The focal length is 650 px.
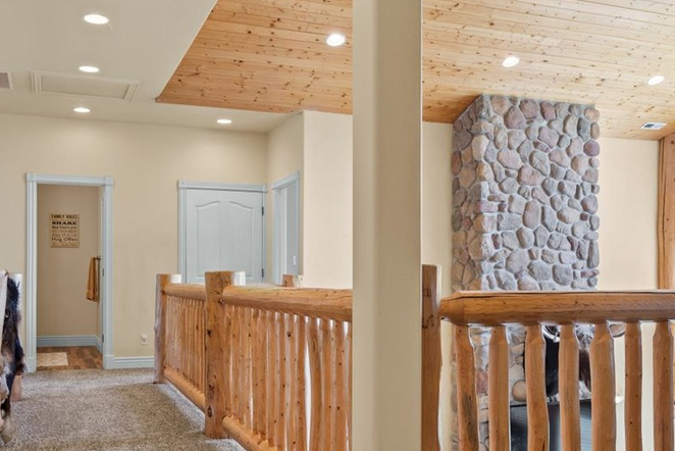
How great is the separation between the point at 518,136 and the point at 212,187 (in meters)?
3.31

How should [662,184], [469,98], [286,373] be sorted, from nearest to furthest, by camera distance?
[286,373], [469,98], [662,184]

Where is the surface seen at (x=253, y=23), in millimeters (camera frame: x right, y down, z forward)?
(-667, -1581, 5237)

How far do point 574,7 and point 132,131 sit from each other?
4.44 m

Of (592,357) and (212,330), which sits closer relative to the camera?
(592,357)

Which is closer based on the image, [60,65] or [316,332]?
[316,332]

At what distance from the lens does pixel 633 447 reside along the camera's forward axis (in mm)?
2074

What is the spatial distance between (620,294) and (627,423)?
16.7 inches

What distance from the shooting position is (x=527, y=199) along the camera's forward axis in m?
6.94

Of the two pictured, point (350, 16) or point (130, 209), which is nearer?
point (350, 16)

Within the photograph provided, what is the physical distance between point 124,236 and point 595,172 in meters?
5.16

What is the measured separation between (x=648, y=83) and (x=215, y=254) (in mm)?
4886

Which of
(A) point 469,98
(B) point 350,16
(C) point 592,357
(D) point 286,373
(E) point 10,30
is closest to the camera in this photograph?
(C) point 592,357

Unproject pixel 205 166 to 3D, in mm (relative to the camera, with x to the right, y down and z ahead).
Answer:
(-1458, -639, 7189)

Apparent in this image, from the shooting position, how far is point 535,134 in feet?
23.0

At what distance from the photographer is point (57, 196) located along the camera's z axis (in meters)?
9.27

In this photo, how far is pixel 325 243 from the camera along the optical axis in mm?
6459

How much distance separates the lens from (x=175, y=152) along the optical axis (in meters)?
7.07

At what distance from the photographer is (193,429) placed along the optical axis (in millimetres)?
3588

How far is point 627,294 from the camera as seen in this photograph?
2055 mm

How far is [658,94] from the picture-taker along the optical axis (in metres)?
7.09

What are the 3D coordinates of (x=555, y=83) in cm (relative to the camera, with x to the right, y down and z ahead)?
(220, -143, 674)

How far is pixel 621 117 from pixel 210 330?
5803 millimetres
